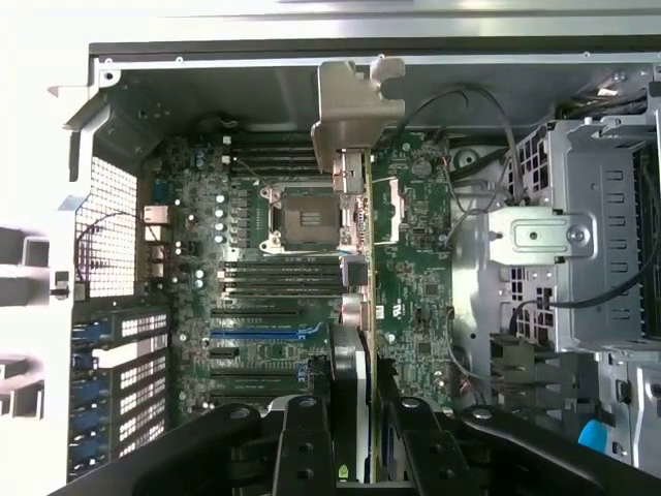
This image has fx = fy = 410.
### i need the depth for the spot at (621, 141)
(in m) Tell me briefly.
Looks like 0.312 m.

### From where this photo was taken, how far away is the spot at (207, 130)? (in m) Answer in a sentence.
It's about 0.420 m away.

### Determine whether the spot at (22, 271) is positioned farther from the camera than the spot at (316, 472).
yes

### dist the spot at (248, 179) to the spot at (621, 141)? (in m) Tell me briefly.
About 0.330 m, straight-line.

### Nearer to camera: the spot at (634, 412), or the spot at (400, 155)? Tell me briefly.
Closer: the spot at (634, 412)

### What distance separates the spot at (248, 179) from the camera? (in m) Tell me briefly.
Estimated at 0.422 m.

